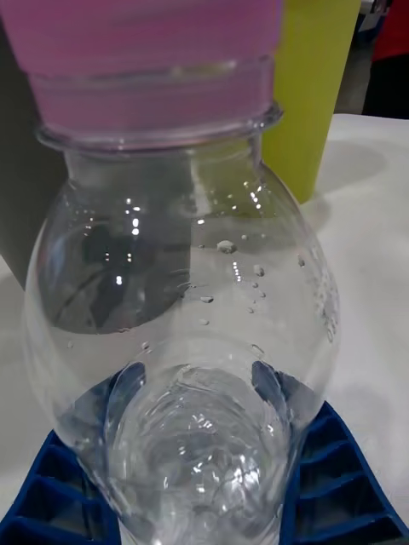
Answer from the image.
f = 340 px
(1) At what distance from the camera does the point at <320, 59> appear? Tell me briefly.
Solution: Estimated at 13.2 in.
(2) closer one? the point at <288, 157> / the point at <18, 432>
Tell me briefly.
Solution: The point at <18, 432> is nearer the lens.
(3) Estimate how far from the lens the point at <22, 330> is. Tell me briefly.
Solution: 11.5 in, roughly.
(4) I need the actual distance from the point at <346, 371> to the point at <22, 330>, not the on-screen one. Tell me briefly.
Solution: Just about 10.5 in.
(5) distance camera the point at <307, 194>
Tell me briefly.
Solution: About 17.4 in from the camera.
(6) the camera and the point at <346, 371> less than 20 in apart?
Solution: yes
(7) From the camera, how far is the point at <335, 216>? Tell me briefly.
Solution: The depth is 16.5 in.
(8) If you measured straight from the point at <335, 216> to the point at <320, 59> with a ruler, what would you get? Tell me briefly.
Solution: 6.9 in or so.
